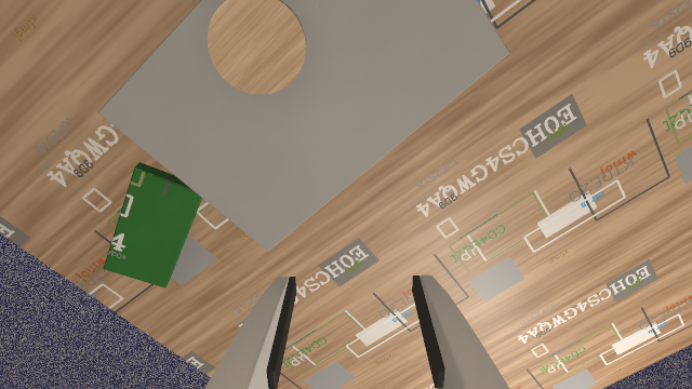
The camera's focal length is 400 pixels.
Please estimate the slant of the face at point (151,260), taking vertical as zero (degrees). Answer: about 90 deg
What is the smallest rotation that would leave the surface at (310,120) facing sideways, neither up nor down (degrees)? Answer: about 90 deg
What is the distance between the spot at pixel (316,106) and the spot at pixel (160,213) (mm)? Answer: about 133 mm
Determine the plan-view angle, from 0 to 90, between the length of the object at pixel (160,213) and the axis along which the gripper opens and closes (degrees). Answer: about 62 deg
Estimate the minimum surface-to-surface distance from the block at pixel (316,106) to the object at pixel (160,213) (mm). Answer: about 23 mm
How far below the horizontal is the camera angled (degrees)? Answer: about 63 deg
